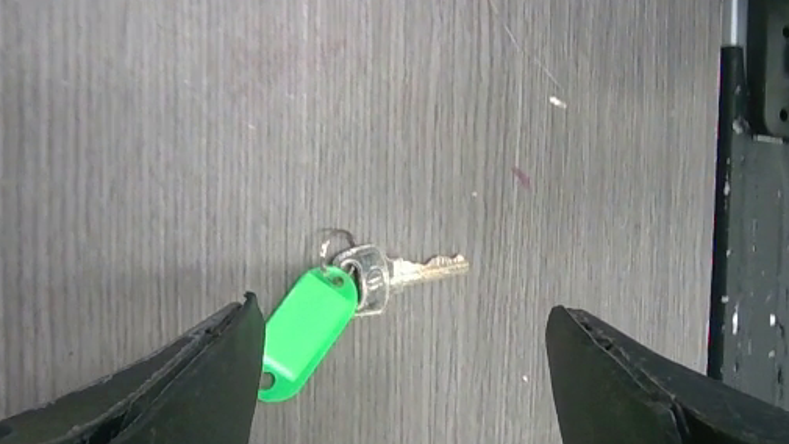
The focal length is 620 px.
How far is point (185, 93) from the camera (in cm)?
18.5
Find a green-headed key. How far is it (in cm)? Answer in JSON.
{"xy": [314, 313], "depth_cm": 20.1}
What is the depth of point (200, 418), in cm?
10.2
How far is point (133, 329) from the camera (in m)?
0.181
